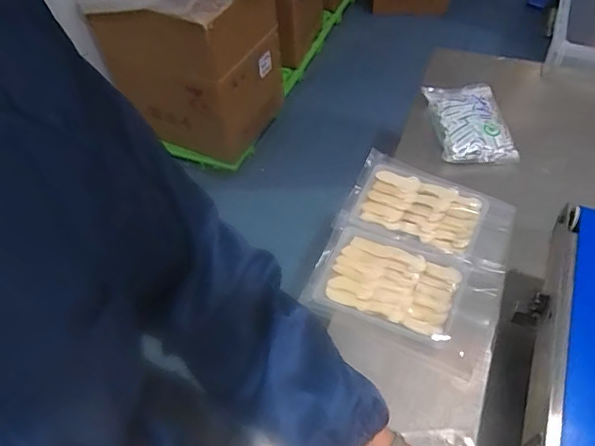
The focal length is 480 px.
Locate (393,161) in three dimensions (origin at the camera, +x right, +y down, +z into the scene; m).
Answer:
(0.182, -0.116, 0.902)

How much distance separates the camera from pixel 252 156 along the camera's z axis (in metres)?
2.08

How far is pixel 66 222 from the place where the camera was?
249 mm

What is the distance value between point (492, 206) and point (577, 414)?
1.141ft

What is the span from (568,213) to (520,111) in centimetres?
70.9

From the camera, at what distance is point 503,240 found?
778mm

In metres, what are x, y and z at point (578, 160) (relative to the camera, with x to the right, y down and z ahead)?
(0.551, -0.122, 0.934)

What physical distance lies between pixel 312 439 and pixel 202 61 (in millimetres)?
1658

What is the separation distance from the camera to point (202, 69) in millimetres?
1797

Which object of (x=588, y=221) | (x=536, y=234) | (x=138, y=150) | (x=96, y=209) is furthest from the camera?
(x=536, y=234)

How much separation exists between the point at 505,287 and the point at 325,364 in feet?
1.57

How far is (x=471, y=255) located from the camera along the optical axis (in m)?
0.76

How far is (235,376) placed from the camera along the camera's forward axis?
0.39 meters

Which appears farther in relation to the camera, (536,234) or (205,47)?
(205,47)

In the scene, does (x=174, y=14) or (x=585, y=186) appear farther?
(x=174, y=14)

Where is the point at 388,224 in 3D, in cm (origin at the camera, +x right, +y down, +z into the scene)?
(15.7, 0.2, 81.9)

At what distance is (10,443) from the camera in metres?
0.22

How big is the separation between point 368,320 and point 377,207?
0.22 metres

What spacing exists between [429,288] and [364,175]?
0.845ft

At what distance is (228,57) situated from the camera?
1.77 m

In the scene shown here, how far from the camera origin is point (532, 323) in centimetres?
68.9

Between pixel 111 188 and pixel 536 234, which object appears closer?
pixel 111 188

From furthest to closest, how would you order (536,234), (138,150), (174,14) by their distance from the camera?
(174,14) → (536,234) → (138,150)
